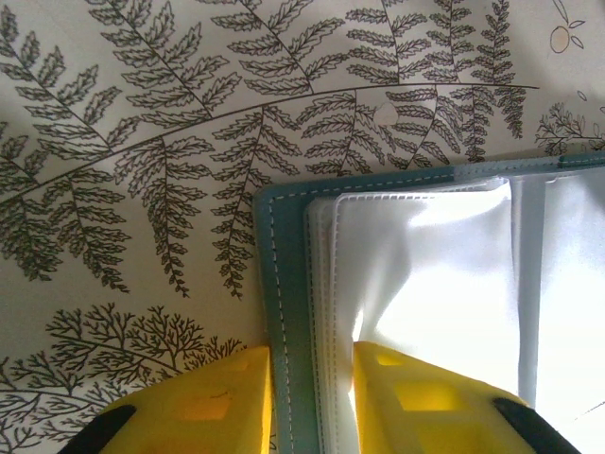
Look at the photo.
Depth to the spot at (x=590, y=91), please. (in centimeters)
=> 12.4 centimeters
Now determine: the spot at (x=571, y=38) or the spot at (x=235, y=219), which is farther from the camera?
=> The spot at (x=571, y=38)
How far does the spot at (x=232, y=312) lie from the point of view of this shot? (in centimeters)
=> 9.1 centimeters
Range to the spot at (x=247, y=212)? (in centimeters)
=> 8.7 centimeters
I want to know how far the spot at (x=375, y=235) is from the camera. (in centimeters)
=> 9.2 centimeters
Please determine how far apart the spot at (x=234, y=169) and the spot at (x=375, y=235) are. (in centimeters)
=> 3.8 centimeters
